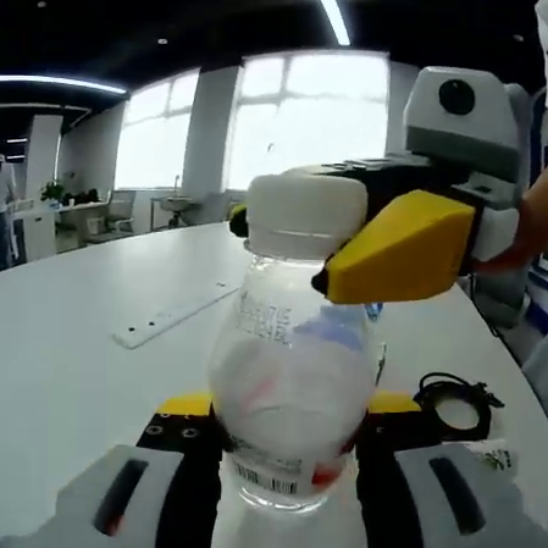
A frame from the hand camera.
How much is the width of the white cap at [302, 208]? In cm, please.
About 3 centimeters.
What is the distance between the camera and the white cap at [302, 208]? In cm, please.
About 6 centimeters.
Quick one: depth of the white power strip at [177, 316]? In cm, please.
About 37 centimeters.
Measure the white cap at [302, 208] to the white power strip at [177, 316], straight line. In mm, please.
About 366 millimeters.
